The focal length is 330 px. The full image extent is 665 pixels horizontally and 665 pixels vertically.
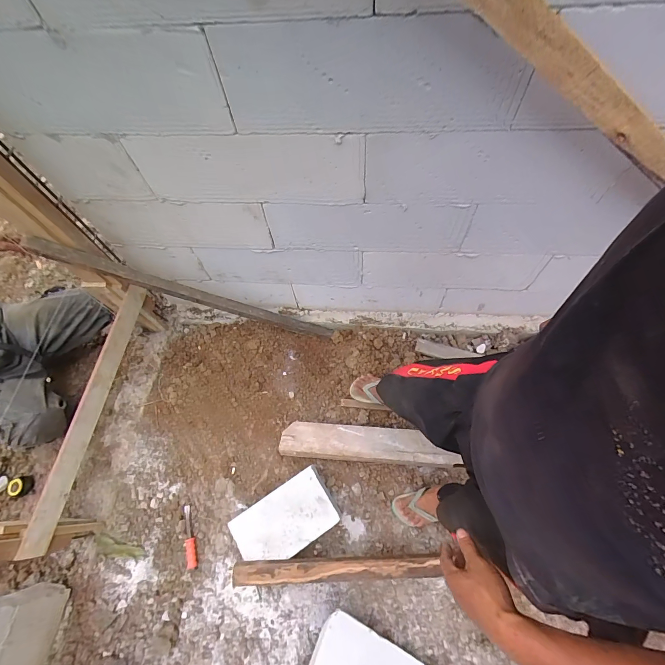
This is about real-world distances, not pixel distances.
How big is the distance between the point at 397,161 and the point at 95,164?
0.743 metres

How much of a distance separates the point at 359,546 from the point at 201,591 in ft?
1.728

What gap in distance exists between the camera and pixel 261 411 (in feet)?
4.277

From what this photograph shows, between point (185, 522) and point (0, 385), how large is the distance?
2.394 feet

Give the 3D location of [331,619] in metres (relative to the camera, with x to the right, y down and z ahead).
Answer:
(-0.002, 0.816, 0.945)

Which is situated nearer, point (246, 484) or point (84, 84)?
point (84, 84)

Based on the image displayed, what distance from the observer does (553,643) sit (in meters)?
0.334

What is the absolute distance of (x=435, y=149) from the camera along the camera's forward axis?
743 mm

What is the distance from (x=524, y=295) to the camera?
1.185 m

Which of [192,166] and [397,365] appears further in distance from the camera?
[397,365]

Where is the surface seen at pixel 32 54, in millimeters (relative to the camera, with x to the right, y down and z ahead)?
(-546, -506, 603)

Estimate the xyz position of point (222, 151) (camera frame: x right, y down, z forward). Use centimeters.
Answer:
(-25.5, -42.0, 77.0)

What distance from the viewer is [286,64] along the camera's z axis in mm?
614

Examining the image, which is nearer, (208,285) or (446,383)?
(446,383)

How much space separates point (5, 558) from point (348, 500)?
92.2 cm

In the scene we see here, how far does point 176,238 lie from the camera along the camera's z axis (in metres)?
1.052

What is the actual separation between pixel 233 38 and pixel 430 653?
5.148 ft

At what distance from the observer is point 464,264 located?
1.072 metres

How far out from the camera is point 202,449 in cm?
124.5

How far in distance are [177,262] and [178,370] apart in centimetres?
46.1

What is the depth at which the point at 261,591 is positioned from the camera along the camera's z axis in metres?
1.045

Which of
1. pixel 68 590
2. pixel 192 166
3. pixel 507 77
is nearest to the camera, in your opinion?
pixel 507 77

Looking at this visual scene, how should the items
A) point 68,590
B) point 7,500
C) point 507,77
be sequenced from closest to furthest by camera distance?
point 507,77 → point 68,590 → point 7,500
